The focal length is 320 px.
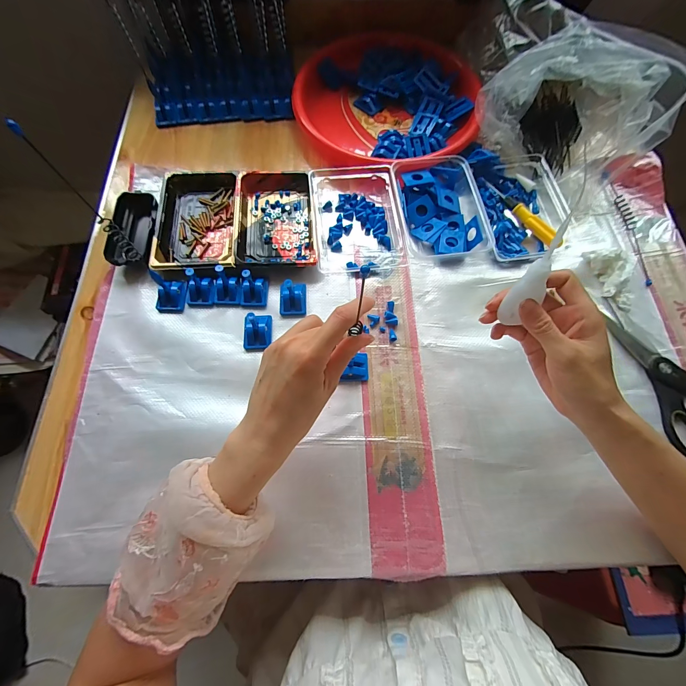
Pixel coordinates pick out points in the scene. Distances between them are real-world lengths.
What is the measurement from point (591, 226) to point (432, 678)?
581 millimetres

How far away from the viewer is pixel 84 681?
248 mm

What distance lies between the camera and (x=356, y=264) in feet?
1.44

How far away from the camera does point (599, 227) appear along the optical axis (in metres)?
0.47

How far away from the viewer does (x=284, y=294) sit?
16.12 inches

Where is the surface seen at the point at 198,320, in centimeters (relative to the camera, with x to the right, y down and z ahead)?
(-18.7, -2.9, 41.3)

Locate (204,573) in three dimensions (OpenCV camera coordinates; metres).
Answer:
(-0.106, 0.176, 0.244)

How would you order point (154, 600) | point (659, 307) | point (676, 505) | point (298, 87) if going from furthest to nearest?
point (298, 87) > point (659, 307) > point (676, 505) > point (154, 600)

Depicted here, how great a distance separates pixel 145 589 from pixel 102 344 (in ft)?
0.92

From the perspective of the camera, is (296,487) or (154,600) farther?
(296,487)

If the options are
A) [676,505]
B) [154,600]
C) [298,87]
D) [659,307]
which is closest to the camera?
[154,600]

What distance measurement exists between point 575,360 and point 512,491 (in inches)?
6.50

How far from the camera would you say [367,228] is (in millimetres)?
461

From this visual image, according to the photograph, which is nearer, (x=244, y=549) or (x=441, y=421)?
(x=244, y=549)

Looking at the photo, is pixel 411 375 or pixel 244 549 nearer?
pixel 244 549

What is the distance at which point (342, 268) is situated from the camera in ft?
1.45

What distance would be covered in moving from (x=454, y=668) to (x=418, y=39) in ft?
2.83

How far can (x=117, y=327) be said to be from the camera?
404 mm

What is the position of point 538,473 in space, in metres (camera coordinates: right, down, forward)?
(0.215, 0.144, 0.351)

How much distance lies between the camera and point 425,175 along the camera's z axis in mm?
465

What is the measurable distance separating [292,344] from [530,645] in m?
0.33

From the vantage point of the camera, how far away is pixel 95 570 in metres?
0.32

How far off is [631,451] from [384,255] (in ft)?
1.11
